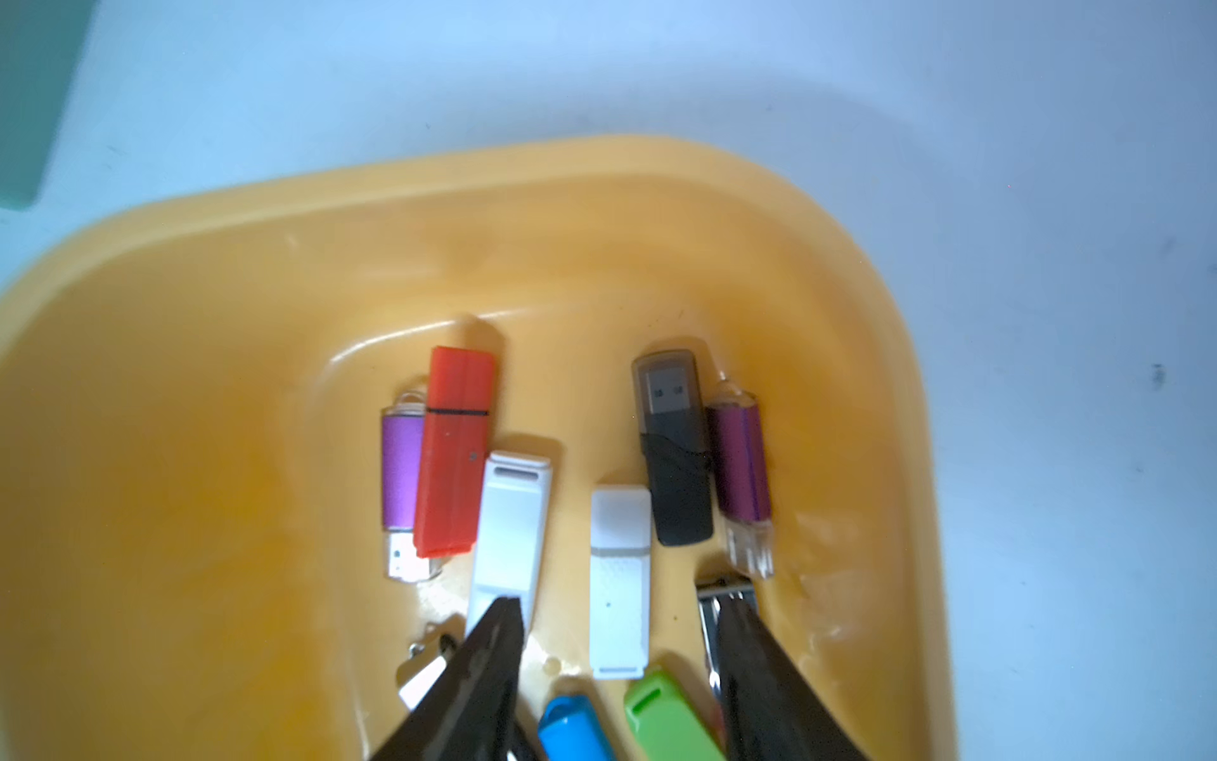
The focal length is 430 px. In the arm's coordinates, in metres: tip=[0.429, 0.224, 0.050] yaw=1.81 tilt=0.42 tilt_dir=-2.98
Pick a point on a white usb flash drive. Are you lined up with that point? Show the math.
White usb flash drive: pixel (618, 579)
Where the gripper would land: (606, 560)
Offset right in the picture ≈ 0.004 m
Offset up in the picture ≈ -0.006 m
Picture right, in the arm's axes = (cos(yaw), sin(yaw)) = (cos(1.81), sin(1.81)) = (-0.237, 0.972)
Picture up, in the arm's axes = (-sin(yaw), cos(yaw)) = (-0.972, -0.237)
Move = offset right · picture right + offset up · picture up = 0.004 · (-0.237, 0.972) + (-0.006) · (-0.972, -0.237) = (0.005, 0.005) m
New position = tip + move = (0.429, 0.224) + (0.005, 0.005) = (0.434, 0.229) m
Distance to move = √(0.005² + 0.005²) = 0.007 m
Lined up (within 0.02 m)? 0.007 < 0.02, so yes
